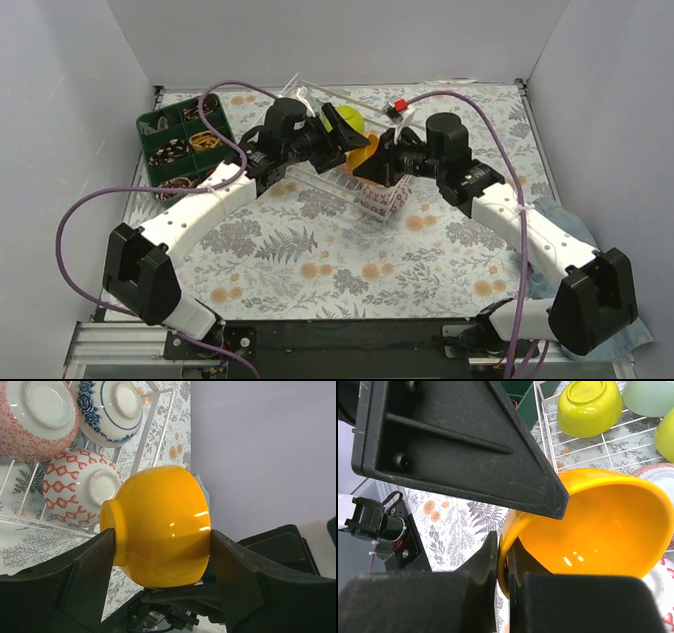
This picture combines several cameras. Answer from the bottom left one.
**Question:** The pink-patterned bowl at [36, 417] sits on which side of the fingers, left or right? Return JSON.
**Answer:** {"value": "left"}

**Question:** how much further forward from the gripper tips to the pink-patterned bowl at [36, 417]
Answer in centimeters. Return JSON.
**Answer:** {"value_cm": 11.4}

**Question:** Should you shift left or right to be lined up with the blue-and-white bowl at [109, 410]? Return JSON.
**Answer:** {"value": "left"}

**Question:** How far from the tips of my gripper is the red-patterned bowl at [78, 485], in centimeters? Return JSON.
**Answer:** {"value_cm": 15.4}

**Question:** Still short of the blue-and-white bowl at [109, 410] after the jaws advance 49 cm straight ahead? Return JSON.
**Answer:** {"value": false}

